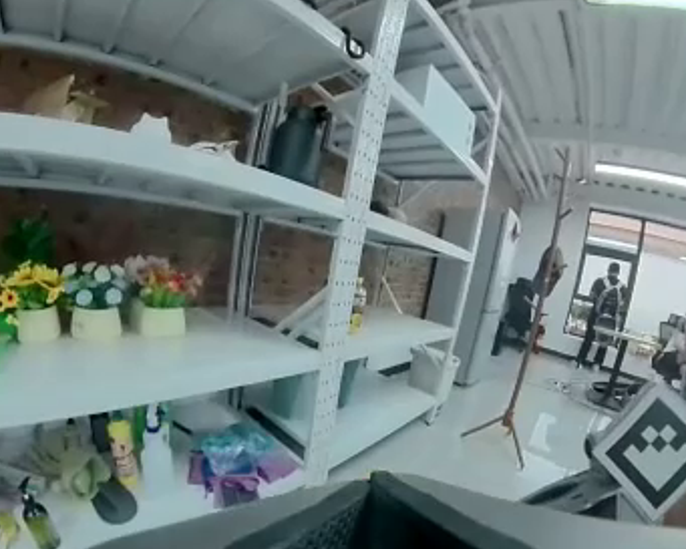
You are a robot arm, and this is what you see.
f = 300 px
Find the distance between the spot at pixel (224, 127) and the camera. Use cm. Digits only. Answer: 118.5
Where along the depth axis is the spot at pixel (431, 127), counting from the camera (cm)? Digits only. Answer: 107.2
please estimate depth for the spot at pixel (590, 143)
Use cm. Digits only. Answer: 273.8
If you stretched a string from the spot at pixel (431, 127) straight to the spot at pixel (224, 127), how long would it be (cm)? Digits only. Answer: 80.4
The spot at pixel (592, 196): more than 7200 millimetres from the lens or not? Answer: No.
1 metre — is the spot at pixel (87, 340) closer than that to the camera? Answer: Yes.
